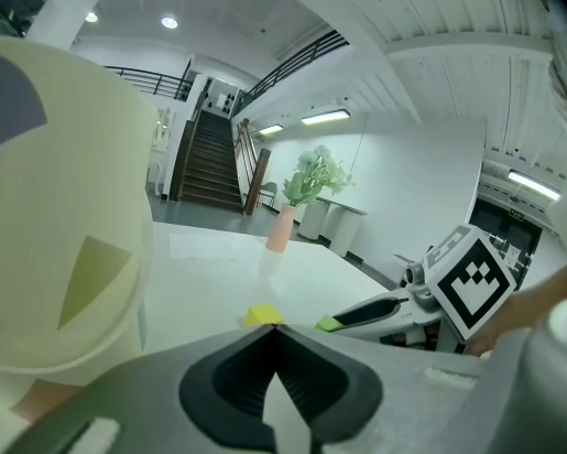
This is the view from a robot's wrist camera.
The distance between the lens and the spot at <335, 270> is 1.5 ft.
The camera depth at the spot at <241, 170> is 12.7 ft.
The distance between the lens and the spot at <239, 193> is 11.0 ft.
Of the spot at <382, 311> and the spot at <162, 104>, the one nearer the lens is the spot at <382, 311>.
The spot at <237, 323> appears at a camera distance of 0.6 ft.
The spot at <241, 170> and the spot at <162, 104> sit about 11.4 ft from each other.
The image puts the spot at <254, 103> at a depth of 12.1 ft.
